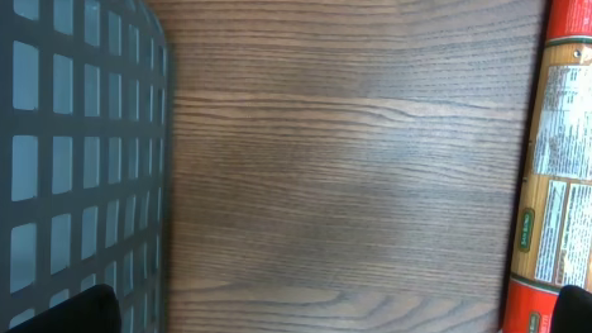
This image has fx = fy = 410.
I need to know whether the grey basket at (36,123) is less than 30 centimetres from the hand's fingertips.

Yep

